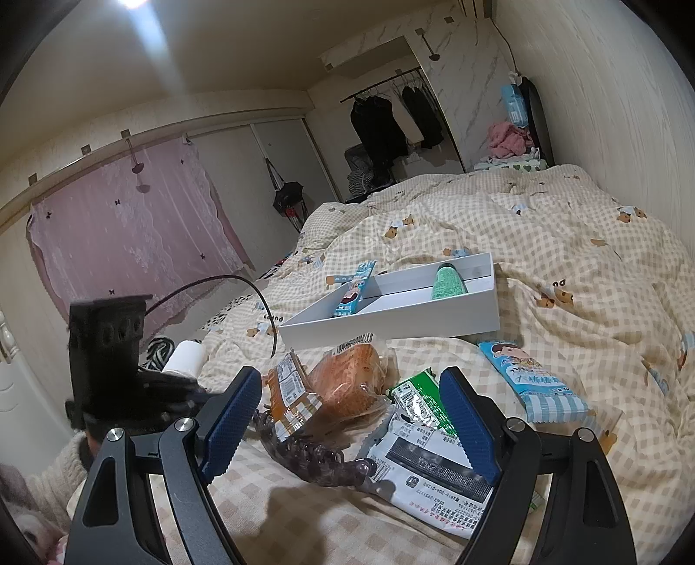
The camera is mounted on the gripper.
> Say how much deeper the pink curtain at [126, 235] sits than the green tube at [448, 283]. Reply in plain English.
The camera's distance to the pink curtain at [126, 235] is greater than its distance to the green tube at [448, 283] by 33.3 inches.
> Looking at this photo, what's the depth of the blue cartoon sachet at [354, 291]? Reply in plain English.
The depth of the blue cartoon sachet at [354, 291] is 17.5 inches.
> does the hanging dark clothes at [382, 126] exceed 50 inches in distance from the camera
Yes
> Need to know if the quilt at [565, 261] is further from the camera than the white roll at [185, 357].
No
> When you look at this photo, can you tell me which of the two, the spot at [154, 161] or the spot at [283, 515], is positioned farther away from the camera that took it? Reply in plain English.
Of the spot at [154, 161] and the spot at [283, 515], the one farther from the camera is the spot at [154, 161].
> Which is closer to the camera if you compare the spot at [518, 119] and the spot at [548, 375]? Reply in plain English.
When the spot at [518, 119] and the spot at [548, 375] are compared by distance to the camera, the closer is the spot at [548, 375].
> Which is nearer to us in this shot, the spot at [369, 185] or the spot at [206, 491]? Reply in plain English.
Between the spot at [369, 185] and the spot at [206, 491], the one more in the foreground is the spot at [206, 491].
